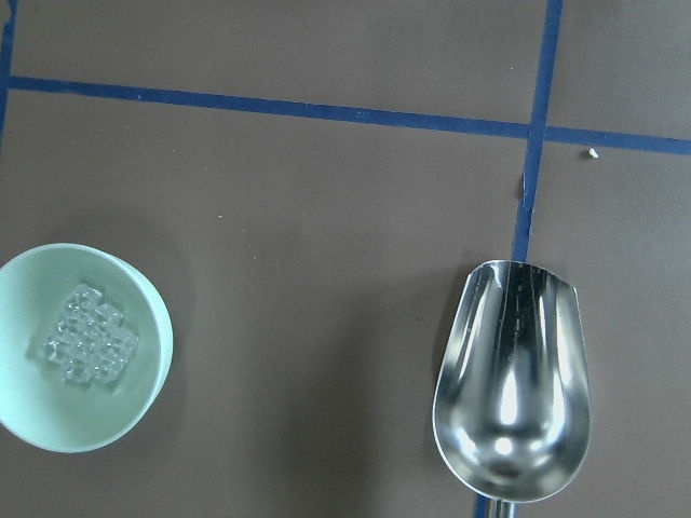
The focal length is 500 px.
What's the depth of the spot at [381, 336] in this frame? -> approx. 0.355 meters
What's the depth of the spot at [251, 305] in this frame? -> approx. 0.365 meters
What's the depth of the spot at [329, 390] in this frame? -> approx. 0.360 meters
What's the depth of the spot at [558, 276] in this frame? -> approx. 0.342 meters
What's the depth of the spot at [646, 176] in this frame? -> approx. 0.334 meters
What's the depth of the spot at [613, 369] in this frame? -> approx. 0.340 meters
